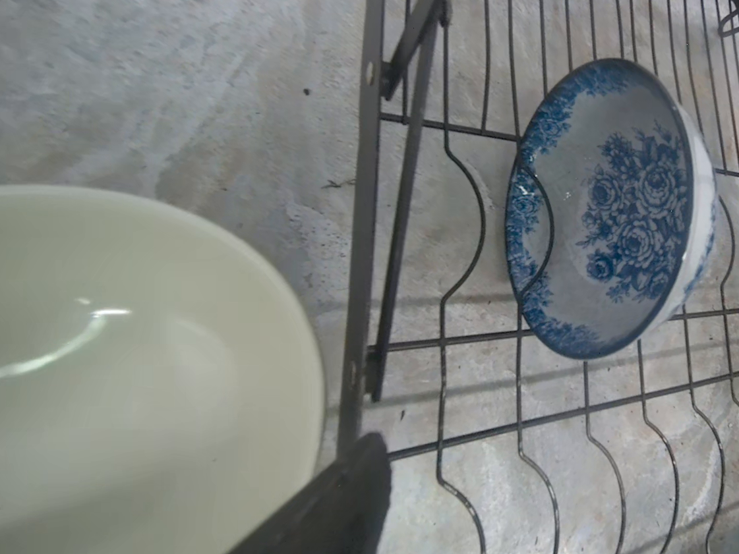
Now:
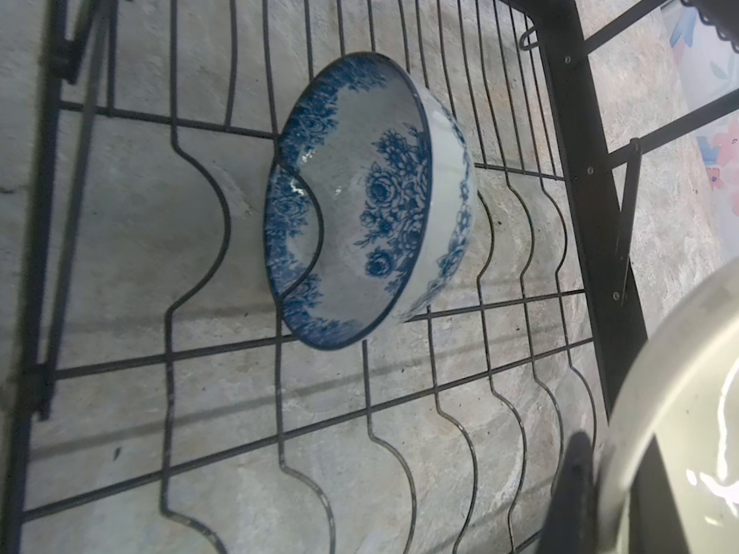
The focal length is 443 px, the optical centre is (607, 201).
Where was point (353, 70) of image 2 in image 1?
[595, 76]
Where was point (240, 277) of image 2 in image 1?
[485, 267]
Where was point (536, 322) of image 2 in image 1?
[730, 334]
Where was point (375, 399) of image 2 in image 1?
[590, 397]
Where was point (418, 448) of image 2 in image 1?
[621, 448]
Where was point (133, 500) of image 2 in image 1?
[415, 460]
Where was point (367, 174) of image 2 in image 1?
[590, 176]
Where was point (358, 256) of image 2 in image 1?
[580, 257]
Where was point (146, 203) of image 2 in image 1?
[422, 197]
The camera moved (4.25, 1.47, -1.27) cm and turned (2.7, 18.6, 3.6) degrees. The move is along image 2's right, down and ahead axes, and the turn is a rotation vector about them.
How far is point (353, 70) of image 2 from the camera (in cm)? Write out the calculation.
Same point in image 1: (595, 76)
Lens distortion: small, but non-square pixels can throw off triangulation
Depth ≈ 19.6 cm
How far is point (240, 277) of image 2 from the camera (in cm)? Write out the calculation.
Same point in image 1: (485, 267)
Lens distortion: small
With the camera's turn undone = (485, 267) rotated by (-2.7, -18.6, -3.6) degrees = (312, 315)
Shift in x = 312 - 240 = 72 px
Pixels from centre = 312 - 607 = -295 px
Depth = (focal length * move right - pixels from centre * move ahead) / shift = (443 * 4.25 - (-295) * (-1.27)) / 72 = (1882.75 - 374.65) / 72 = 1508.1 / 72 = 20.9 cm
